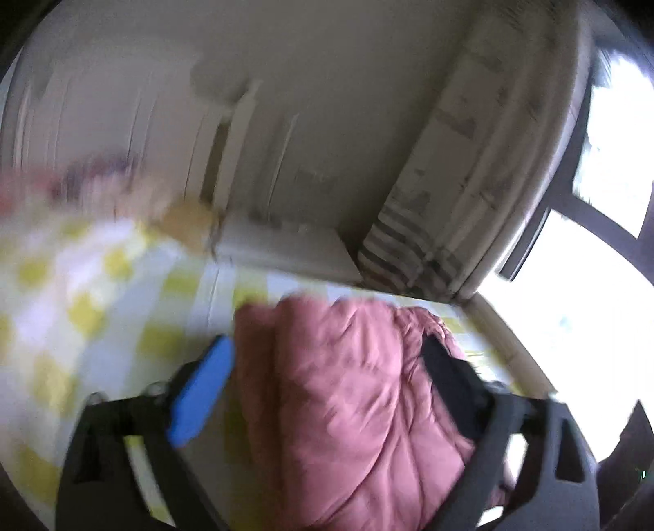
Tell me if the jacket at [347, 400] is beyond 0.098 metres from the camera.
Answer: yes
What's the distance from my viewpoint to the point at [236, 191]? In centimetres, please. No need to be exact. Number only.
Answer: 99
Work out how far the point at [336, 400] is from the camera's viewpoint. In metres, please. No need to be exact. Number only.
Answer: 0.17
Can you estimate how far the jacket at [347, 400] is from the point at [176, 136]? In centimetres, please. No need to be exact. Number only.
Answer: 108
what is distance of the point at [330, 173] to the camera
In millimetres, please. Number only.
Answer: 1064
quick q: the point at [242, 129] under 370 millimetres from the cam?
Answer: no
